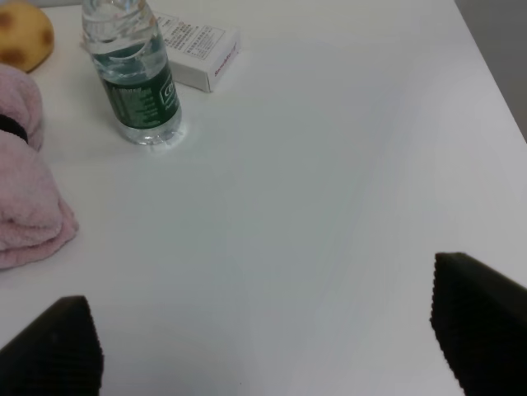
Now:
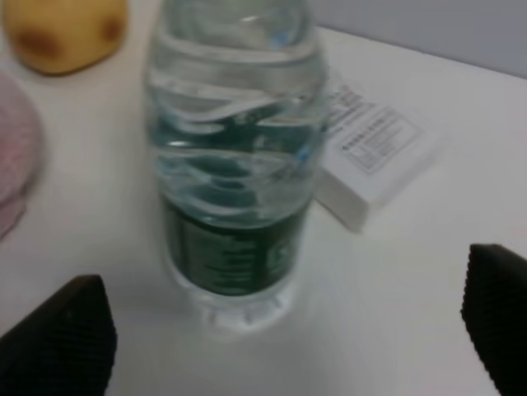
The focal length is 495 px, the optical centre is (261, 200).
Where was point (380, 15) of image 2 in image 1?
out of view
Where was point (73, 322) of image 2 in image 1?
on the gripper
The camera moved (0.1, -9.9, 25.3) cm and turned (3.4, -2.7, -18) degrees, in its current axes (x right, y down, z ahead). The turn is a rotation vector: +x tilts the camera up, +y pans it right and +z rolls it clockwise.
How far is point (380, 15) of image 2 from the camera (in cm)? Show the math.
Match in image 1: out of view, so can't triangulate
Depth by eye: about 32.3 cm
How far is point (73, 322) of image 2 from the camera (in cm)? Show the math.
Match in image 1: it moves with the camera, so can't triangulate
Depth by eye: about 10.1 cm
